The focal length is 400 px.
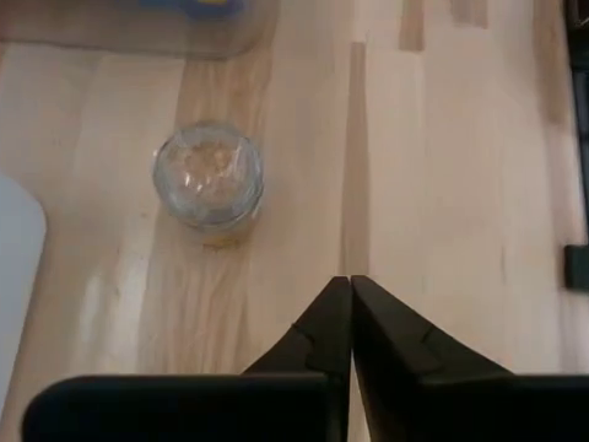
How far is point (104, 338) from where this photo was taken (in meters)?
0.181

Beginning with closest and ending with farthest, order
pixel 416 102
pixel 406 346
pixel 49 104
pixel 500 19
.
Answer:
pixel 406 346 → pixel 49 104 → pixel 416 102 → pixel 500 19

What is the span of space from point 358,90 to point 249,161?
10.6 centimetres

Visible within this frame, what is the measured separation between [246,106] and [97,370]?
0.476 feet

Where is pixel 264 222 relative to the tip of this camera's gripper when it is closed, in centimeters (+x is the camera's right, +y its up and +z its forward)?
(-3.1, 1.9, 9.2)

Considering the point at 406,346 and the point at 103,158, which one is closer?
the point at 406,346

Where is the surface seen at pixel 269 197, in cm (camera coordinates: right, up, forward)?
(-1.2, 1.2, 20.4)

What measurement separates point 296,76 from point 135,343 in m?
0.159

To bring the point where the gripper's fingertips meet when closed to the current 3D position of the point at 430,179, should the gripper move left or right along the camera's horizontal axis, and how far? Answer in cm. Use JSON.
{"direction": "right", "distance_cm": 5.8}

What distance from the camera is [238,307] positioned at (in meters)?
0.190

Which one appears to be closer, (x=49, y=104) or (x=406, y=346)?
(x=406, y=346)

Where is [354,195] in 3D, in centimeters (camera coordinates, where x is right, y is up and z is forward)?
(3.2, 1.3, 20.9)

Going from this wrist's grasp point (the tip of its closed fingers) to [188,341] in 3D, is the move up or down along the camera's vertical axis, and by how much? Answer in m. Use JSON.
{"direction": "down", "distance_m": 0.035}

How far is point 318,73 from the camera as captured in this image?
22.4cm

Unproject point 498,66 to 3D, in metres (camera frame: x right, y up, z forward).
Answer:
(0.127, 0.096, 0.239)

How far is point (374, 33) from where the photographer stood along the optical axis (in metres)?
0.235

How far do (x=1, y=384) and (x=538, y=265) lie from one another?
261 millimetres

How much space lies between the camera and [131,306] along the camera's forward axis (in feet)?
0.607

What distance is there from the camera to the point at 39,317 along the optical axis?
18.1cm

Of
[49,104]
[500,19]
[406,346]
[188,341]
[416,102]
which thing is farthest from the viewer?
[500,19]

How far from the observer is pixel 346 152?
0.214m

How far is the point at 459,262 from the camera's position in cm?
20.6

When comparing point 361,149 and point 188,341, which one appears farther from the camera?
point 361,149

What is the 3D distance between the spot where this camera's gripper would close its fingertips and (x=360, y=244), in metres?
0.096

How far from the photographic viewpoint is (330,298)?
8.8 centimetres

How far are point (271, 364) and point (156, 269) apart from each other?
0.143m

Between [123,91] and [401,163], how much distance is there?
0.497 feet
